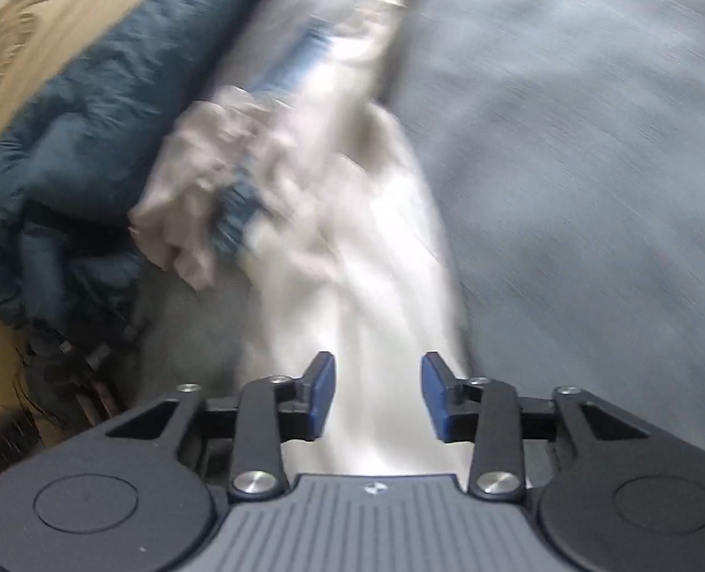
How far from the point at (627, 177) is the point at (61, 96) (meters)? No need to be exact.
1.13
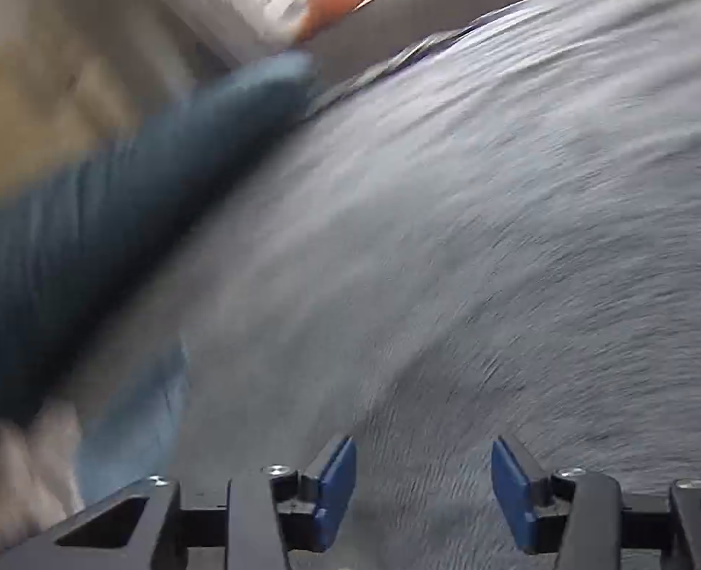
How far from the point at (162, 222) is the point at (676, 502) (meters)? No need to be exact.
0.86
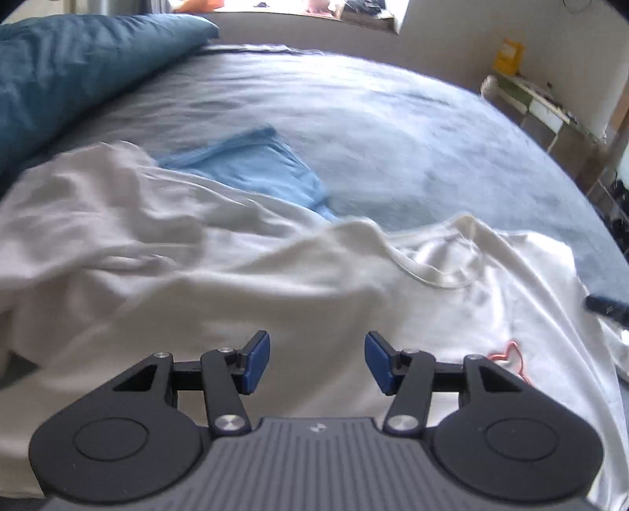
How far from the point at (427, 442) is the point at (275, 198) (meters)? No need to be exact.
0.29
